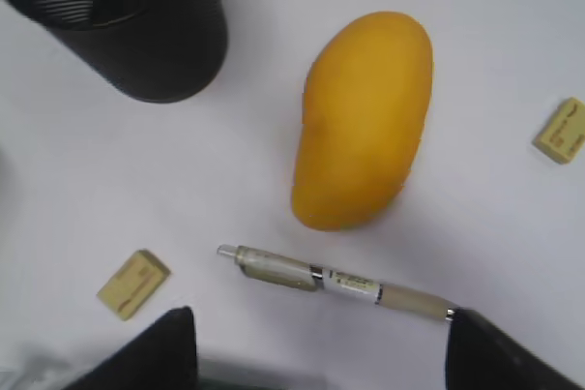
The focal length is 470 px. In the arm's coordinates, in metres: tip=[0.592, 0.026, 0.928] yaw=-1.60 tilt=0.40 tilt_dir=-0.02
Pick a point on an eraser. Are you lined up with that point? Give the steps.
Eraser: at (133, 283)
Going straight down, the gripper lands at: (315, 281)
Offset right in the image ≈ -0.096 m
Offset up in the image ≈ -0.001 m
Image right, in the arm's axes = (cos(yaw), sin(yaw)) = (cos(-1.60), sin(-1.60)) = (-0.029, -1.000)
Image up, in the arm's axes = (-sin(yaw), cos(yaw)) = (1.000, -0.029)
Move = offset right × image right + offset up × image up = -0.096 × (-0.029, -1.000) + (-0.001) × (1.000, -0.029) = (0.002, 0.096) m
Goal = tip + move = (0.592, 0.026) + (0.002, 0.096) = (0.594, 0.122) m
Distance to move = √(0.002² + 0.096²) = 0.096 m
Lined up (within 0.02 m)? 0.096 ≥ 0.02, so no
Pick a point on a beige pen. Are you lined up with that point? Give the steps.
Beige pen: at (334, 281)
Going straight down, the gripper lands at: (315, 281)
Offset right in the image ≈ 0.010 m
Offset up in the image ≈ 0.000 m
Image right, in the arm's axes = (cos(yaw), sin(yaw)) = (cos(-1.60), sin(-1.60)) = (-0.029, -1.000)
Image up, in the arm's axes = (-sin(yaw), cos(yaw)) = (1.000, -0.029)
Move = offset right × image right + offset up × image up = 0.010 × (-0.029, -1.000) + 0.000 × (1.000, -0.029) = (0.000, -0.010) m
Goal = tip + move = (0.592, 0.026) + (0.000, -0.010) = (0.592, 0.016) m
Distance to move = √(0.000² + (-0.010)²) = 0.010 m
Lined up (within 0.02 m)? 0.010 < 0.02, so yes
